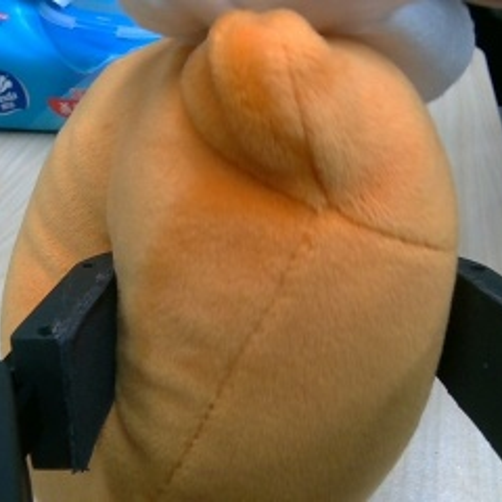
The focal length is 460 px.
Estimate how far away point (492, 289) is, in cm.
7.9
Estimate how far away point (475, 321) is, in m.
0.081
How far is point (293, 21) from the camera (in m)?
0.067
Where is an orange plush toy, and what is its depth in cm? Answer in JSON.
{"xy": [254, 283], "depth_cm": 6.9}
